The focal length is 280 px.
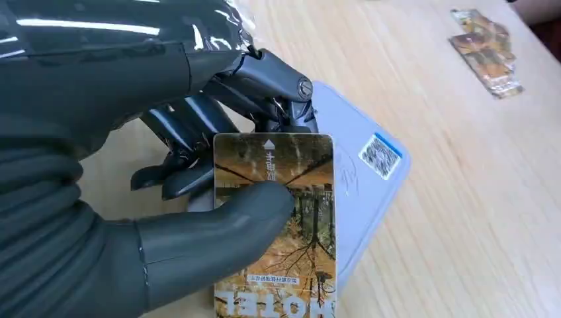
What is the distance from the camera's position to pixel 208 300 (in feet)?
0.445

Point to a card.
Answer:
[278,232]

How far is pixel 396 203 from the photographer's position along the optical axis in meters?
0.186

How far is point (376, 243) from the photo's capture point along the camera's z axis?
168mm

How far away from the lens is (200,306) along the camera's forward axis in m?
0.134
